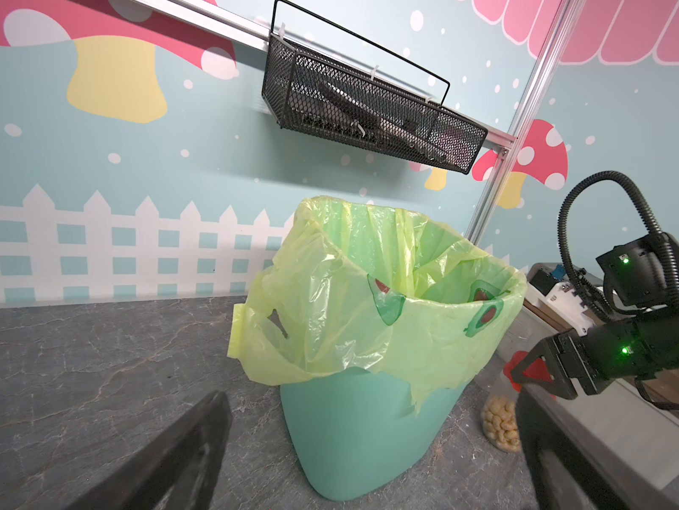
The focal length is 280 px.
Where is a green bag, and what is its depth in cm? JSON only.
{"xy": [387, 296], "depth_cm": 19.7}
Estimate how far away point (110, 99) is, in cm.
39.0
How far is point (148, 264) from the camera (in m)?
0.496
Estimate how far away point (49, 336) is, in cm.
37.3
